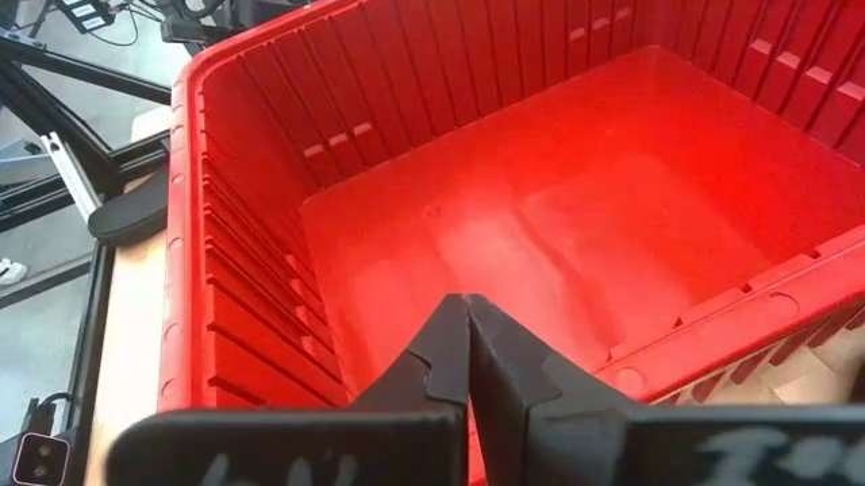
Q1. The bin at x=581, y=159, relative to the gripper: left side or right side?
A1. right

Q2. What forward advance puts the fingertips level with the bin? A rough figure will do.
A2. 41 cm

